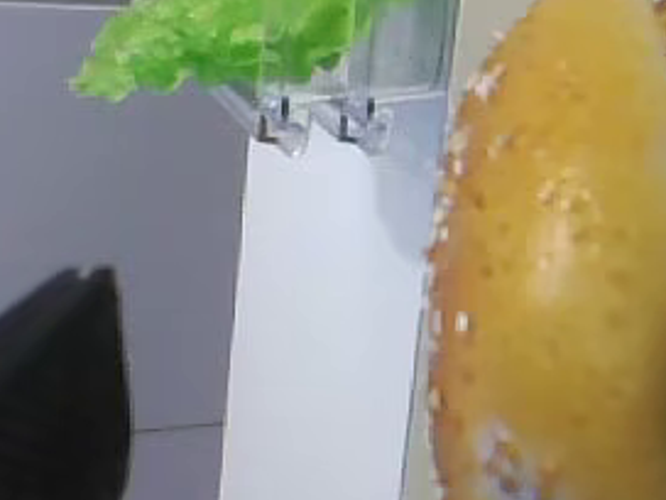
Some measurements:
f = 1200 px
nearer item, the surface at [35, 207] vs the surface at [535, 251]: the surface at [535, 251]
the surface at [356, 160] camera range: 47 centimeters
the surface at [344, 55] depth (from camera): 31 centimeters
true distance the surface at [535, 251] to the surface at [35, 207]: 84 centimeters
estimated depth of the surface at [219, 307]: 101 centimeters
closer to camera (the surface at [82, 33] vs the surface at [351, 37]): the surface at [351, 37]
